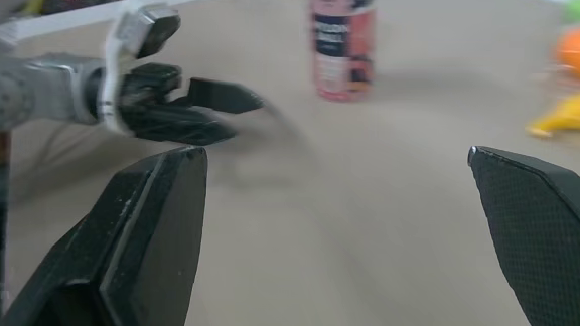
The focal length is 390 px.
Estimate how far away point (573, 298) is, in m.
0.064
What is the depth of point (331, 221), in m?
0.279
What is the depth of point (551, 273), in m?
0.070
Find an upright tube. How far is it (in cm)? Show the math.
Location: (341, 21)
Opposite edges: (311, 21), (374, 21)
Size in the image = 374 − 311 = 63 px
Physical size ≈ 5.9 cm
Distance = focal length × physical size / size in the image = 390 × 5.9 / 63 = 36.5 cm
